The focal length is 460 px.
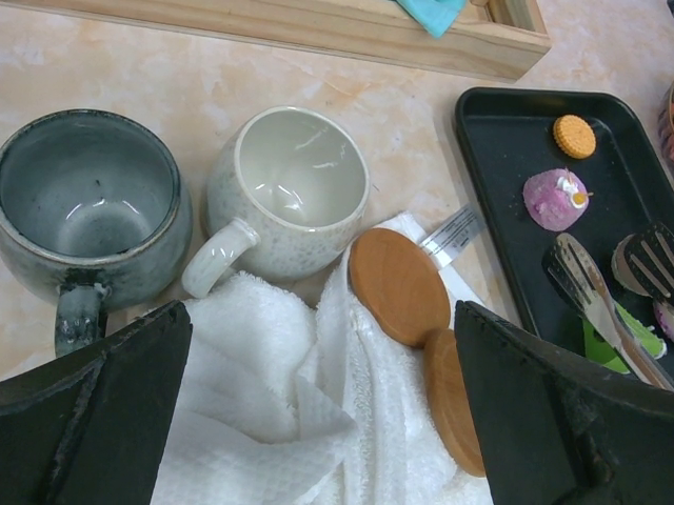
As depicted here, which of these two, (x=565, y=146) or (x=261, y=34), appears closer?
(x=261, y=34)

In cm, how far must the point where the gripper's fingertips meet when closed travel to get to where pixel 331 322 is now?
10.0

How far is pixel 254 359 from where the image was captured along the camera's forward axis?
0.231 metres

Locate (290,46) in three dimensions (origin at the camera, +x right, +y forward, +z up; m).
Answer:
(-0.040, 0.383, 0.174)

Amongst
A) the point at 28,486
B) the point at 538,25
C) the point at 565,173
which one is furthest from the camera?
the point at 538,25

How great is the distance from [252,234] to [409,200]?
17.7cm

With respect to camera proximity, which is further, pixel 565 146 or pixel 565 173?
pixel 565 146

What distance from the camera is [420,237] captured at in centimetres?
35.8

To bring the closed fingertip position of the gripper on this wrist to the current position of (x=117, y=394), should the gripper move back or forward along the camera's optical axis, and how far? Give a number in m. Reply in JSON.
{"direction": "back", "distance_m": 0.055}

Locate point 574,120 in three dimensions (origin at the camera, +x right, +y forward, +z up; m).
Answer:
(0.243, 0.471, 0.135)

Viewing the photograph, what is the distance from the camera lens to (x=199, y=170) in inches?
12.51

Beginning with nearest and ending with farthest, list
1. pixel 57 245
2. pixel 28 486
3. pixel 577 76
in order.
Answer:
pixel 28 486
pixel 57 245
pixel 577 76

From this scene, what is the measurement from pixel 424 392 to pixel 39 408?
0.734 ft

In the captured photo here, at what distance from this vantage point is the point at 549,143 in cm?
46.6

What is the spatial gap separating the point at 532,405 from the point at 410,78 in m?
0.383

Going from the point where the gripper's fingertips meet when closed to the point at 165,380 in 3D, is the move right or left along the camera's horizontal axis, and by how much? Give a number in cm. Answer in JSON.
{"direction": "left", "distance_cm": 4.2}

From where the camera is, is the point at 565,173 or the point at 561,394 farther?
the point at 565,173

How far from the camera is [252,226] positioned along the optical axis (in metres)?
0.237

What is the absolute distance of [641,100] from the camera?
21.93 inches

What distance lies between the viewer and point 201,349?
0.720 feet

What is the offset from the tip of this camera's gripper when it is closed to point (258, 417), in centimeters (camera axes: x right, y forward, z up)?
(-3.2, 6.4, -5.8)

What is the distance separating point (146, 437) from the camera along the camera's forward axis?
11.0cm

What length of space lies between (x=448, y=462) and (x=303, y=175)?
19.3 cm

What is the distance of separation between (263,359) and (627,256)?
34.2 centimetres

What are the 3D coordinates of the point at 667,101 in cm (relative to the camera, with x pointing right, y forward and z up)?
(36.8, 51.5, 16.9)

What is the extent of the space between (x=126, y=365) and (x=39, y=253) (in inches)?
4.71

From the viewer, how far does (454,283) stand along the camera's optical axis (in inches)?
14.10
